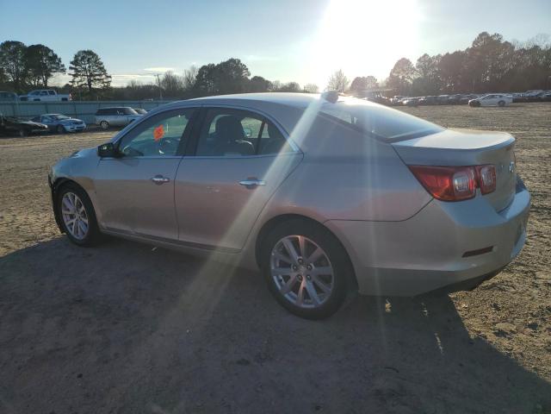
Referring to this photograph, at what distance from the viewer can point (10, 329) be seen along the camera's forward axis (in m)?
3.25

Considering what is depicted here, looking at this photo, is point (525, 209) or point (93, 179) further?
point (93, 179)

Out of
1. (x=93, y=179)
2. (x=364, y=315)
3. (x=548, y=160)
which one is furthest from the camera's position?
(x=548, y=160)

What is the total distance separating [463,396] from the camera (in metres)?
2.44

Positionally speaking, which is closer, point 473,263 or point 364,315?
point 473,263

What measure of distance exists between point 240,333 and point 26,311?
1.81 m

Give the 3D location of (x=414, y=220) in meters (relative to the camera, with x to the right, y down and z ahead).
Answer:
(0.86, 0.08, 2.70)

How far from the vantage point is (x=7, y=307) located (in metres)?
3.60

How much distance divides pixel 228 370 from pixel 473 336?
5.55 ft

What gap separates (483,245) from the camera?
2707mm

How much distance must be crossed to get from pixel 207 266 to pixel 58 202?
2043 millimetres

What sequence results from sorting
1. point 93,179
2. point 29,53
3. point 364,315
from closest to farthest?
point 364,315 < point 93,179 < point 29,53

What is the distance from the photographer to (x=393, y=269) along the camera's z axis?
2.83 m

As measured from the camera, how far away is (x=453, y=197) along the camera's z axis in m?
2.66

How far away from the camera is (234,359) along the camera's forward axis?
112 inches

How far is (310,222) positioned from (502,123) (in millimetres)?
22650

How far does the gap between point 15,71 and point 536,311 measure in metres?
92.0

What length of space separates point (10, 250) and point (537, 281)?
540 cm

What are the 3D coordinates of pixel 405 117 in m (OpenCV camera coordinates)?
(1.16, -0.79, 3.85)

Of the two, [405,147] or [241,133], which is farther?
[241,133]

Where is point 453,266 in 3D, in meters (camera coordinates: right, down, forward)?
(1.10, 0.37, 2.69)

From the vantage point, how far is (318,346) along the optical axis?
2.96 metres

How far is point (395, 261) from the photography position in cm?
280
